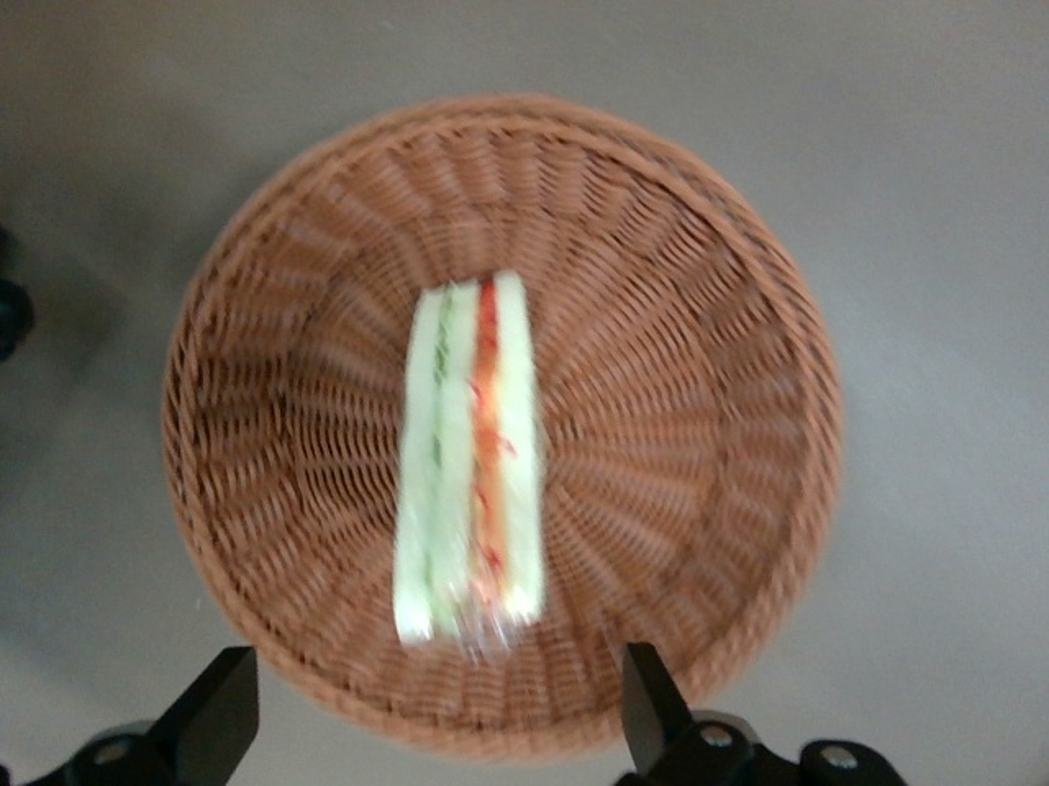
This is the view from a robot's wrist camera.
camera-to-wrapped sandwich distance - 21.1 cm
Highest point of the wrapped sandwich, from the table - 12.6 cm
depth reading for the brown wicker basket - 30.5 cm
